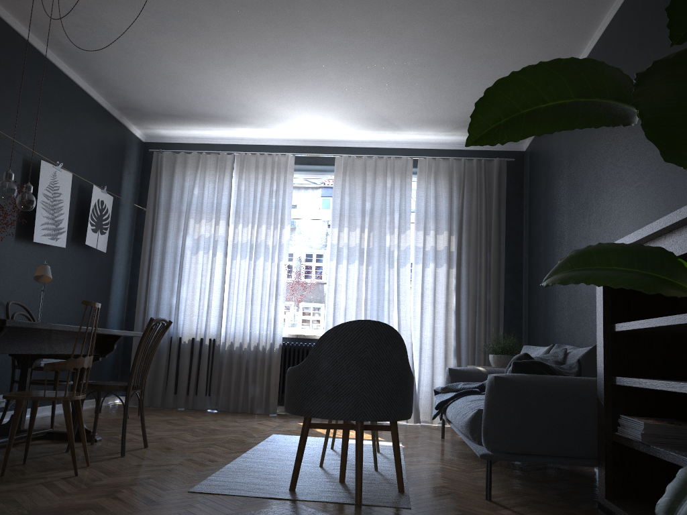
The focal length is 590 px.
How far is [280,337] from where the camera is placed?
6.21 metres

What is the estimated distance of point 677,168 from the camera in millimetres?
2947

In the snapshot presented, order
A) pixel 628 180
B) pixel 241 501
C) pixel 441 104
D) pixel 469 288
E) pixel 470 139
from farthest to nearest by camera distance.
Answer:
1. pixel 469 288
2. pixel 441 104
3. pixel 628 180
4. pixel 241 501
5. pixel 470 139

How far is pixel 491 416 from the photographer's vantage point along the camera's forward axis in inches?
113

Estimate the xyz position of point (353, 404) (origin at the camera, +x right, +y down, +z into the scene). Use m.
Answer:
(0.05, 0.62, 2.68)

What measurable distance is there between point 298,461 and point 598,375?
1447mm

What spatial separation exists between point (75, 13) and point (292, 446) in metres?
3.48

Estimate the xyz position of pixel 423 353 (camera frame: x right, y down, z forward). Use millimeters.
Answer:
(812, 872, 6028)

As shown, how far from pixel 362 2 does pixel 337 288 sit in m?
2.97

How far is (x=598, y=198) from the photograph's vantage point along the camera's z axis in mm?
4082

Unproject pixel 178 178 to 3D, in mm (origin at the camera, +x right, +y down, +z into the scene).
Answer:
(-1814, -980, 6550)

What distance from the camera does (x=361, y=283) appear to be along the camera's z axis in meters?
6.18

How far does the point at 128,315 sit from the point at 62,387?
52.0 inches

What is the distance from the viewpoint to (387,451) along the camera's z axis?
4.09 metres

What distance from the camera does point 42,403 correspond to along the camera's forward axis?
5.05m

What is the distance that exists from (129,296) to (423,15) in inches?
171

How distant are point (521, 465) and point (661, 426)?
1.74 m

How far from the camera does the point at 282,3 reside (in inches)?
160

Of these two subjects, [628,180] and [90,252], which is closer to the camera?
[628,180]

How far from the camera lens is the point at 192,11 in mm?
4215

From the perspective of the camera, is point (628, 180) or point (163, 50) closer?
point (628, 180)

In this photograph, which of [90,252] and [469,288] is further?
[469,288]

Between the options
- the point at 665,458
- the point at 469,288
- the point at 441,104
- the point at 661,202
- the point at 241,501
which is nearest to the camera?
the point at 665,458
